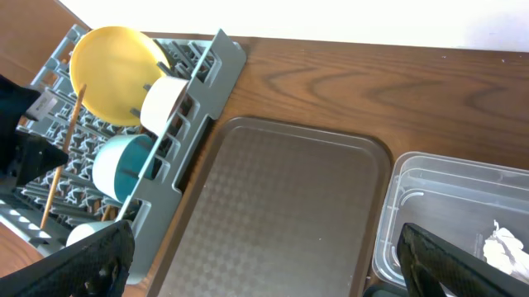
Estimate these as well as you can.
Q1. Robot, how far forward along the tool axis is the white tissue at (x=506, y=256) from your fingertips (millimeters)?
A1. 142

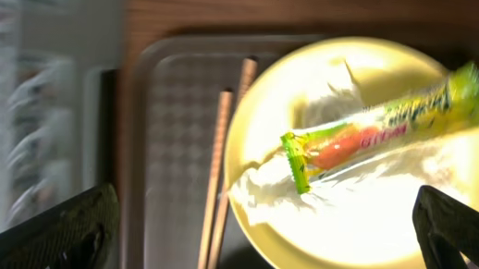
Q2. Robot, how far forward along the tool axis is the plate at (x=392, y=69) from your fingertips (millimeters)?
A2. 131

